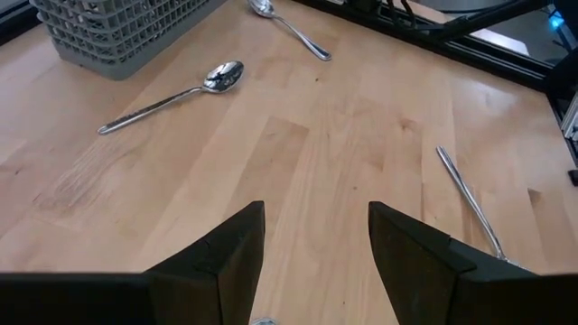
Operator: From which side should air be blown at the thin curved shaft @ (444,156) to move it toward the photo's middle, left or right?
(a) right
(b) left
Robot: a
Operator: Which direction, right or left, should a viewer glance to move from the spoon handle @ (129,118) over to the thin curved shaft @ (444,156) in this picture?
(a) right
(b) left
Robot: a
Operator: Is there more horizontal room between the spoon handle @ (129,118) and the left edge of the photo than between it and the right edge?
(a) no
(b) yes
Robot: a
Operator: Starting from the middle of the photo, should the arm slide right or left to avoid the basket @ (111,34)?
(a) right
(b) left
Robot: a
